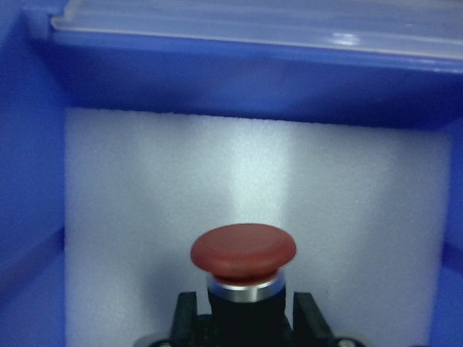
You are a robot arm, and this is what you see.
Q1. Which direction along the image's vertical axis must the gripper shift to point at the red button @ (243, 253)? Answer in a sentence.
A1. Judging by the wrist camera, the tool tip reaches alignment with the red button @ (243, 253) by moving up.

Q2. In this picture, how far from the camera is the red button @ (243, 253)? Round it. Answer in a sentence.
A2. Looking through the camera, the red button @ (243, 253) is about 5 inches away.

